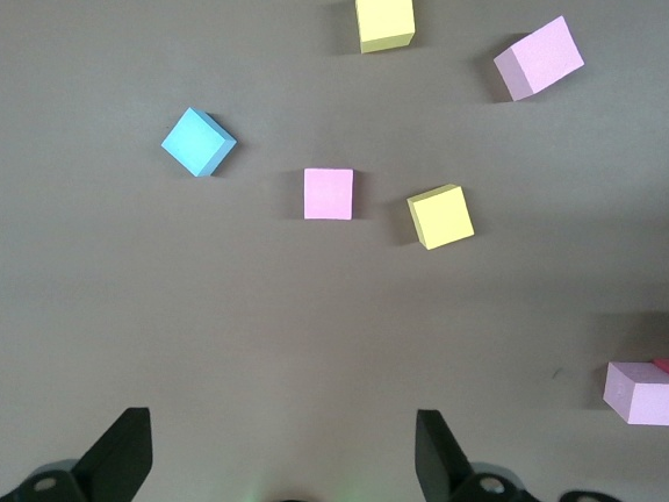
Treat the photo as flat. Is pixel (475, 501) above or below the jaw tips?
below
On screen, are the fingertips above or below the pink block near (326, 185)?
below
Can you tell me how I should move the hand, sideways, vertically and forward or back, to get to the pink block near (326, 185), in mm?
right: 29 / up: 126 / forward: 407
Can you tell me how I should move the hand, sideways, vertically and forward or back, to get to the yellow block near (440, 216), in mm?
right: 169 / up: 87 / forward: 400
